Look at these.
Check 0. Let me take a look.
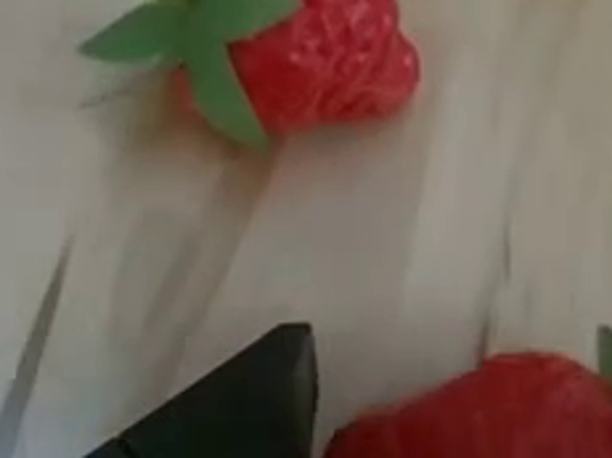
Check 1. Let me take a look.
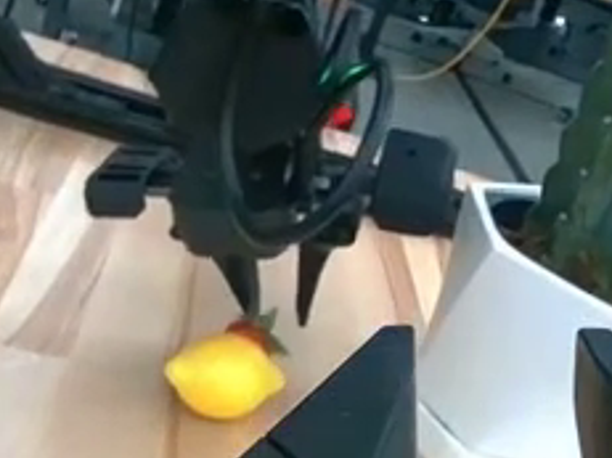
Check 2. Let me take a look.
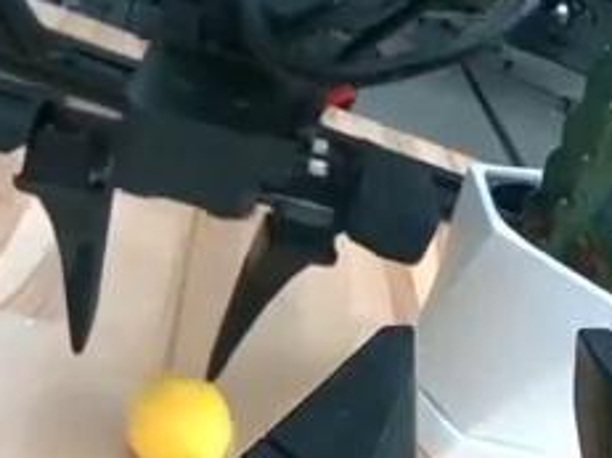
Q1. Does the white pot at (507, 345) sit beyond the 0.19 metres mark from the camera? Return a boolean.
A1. True

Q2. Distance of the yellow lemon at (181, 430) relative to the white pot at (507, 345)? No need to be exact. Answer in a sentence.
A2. The segment joining the white pot at (507, 345) and the yellow lemon at (181, 430) has a length of 0.17 metres.

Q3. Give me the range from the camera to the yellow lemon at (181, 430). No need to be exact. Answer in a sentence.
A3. The distance between the lens and the yellow lemon at (181, 430) is 0.38 metres.

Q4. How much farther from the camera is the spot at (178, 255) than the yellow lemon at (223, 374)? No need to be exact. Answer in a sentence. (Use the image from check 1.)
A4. Taking the yellow lemon at (223, 374) as the reference, the spot at (178, 255) is farther away by 0.15 metres.

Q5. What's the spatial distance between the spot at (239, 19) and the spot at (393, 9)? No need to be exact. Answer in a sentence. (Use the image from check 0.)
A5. The estimated distance from the spot at (393, 9) to the spot at (239, 19) is 0.02 metres.

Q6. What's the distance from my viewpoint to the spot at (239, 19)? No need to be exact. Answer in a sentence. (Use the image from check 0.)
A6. Relative to the camera, the spot at (239, 19) sits at a depth of 0.10 metres.

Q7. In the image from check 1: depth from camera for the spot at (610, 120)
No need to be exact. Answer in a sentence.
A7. The spot at (610, 120) is at a depth of 0.42 metres.

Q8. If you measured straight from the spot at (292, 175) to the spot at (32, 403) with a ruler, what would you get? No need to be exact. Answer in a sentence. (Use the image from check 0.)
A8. The distance from the spot at (292, 175) to the spot at (32, 403) is 0.04 metres.

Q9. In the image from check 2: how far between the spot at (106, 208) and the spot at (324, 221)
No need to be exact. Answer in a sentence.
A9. As the crow flies, the spot at (106, 208) to the spot at (324, 221) is 0.08 metres.

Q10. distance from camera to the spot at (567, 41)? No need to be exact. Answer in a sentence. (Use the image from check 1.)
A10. From the lens, the spot at (567, 41) is about 4.55 metres away.

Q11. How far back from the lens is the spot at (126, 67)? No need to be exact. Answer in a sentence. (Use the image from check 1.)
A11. The range from the camera to the spot at (126, 67) is 0.83 metres.

